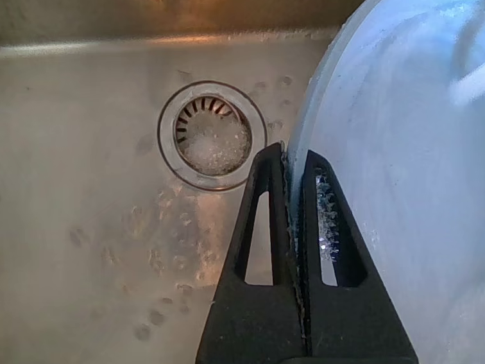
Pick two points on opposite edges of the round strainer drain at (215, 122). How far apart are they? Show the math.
Real span ≈ 10.6 cm
Opposite edges: (184, 180), (235, 88)
Span in pixels = √((235 − 184)² + (180 − 88)²) = 105 px
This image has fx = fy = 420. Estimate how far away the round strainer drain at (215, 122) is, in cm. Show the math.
Distance = focal length × real span / span in pixels = 420 × 10.6 / 105 = 42.4 cm
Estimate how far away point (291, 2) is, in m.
0.383
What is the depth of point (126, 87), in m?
0.390
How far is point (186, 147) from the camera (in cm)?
40.6
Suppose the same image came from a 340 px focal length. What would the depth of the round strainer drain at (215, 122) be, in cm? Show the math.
Distance = focal length × real span / span in pixels = 340 × 10.6 / 105 = 34.3 cm
